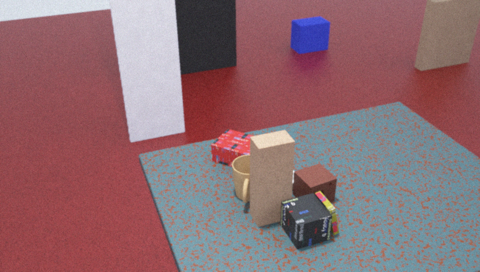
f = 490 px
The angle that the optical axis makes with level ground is 31 degrees.
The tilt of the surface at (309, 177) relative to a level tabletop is 0 degrees.
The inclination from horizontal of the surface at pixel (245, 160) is 88 degrees.
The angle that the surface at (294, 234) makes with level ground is 90 degrees.
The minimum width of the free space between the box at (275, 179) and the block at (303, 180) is 0.046 meters.
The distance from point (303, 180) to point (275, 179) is 0.110 meters.
